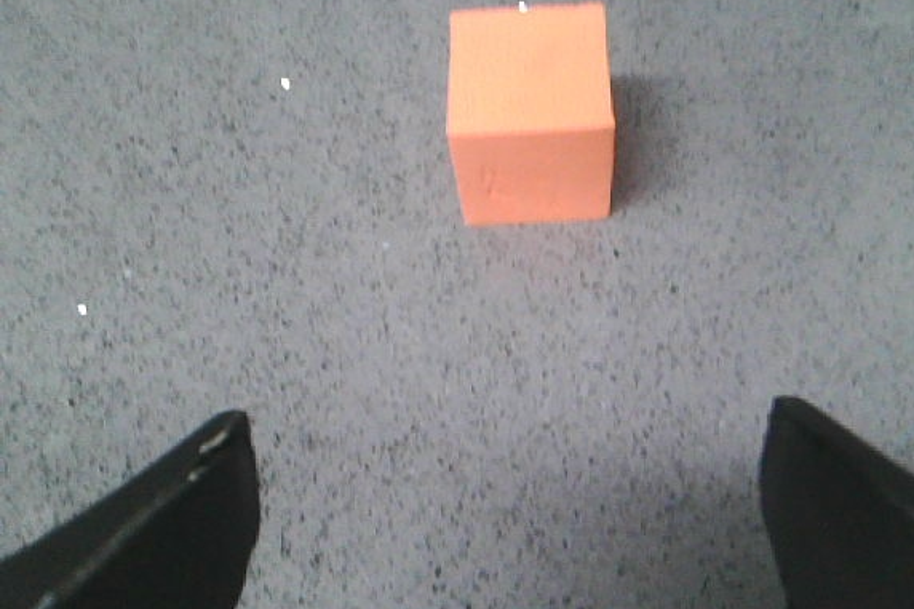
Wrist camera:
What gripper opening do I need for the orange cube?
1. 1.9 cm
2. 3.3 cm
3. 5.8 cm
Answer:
3
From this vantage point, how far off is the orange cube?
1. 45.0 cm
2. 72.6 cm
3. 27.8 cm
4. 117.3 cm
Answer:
3
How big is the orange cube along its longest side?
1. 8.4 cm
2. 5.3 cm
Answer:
1
